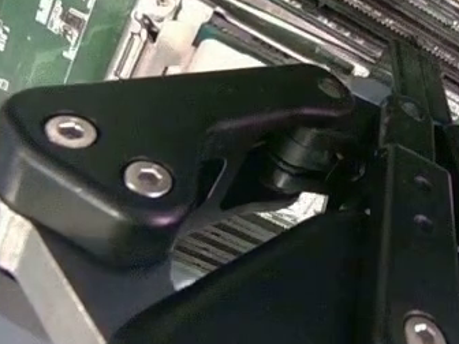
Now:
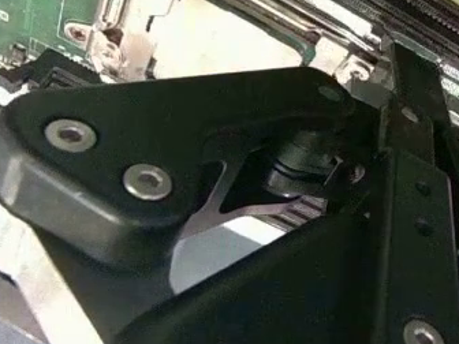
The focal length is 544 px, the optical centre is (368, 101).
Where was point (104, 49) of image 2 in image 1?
hidden
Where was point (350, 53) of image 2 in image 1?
hidden
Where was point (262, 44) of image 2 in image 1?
hidden
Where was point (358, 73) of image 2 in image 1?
hidden
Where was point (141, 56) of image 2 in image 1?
hidden
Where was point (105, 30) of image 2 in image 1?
hidden
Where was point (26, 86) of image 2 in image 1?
hidden
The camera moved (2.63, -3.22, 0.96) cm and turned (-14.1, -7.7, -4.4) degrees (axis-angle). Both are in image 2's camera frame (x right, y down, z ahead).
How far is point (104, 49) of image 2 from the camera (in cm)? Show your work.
In image 1: hidden, so can't triangulate
Estimated depth ≈ 17.7 cm
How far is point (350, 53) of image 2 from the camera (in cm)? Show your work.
In image 1: hidden, so can't triangulate
Estimated depth ≈ 16.1 cm
